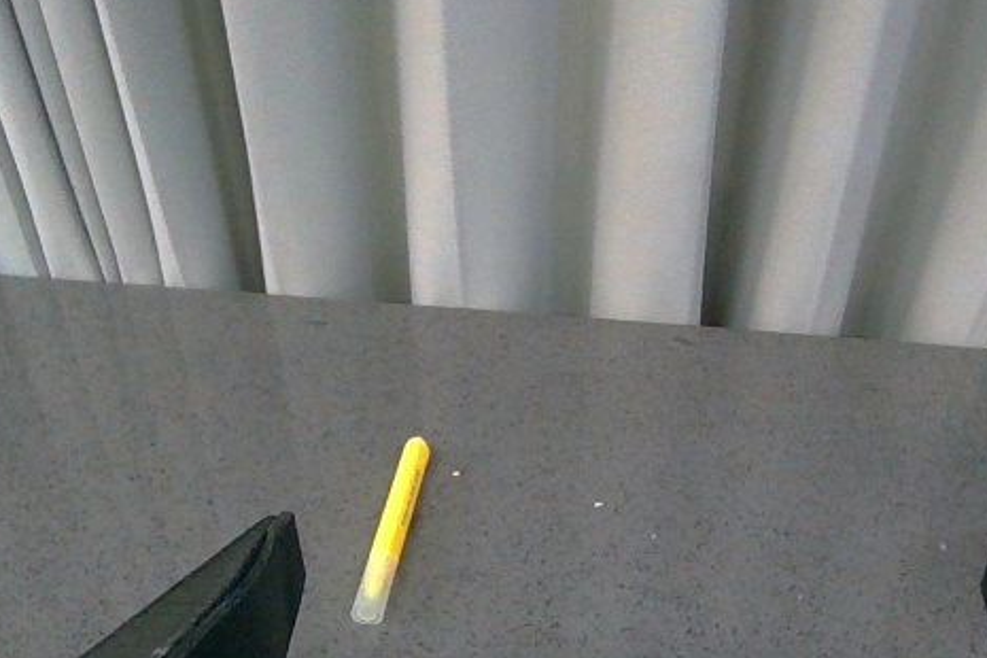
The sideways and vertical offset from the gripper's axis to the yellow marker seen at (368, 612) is 10.0 centimetres to the left and 23.4 centimetres down.
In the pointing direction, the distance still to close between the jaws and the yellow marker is 21.6 centimetres.
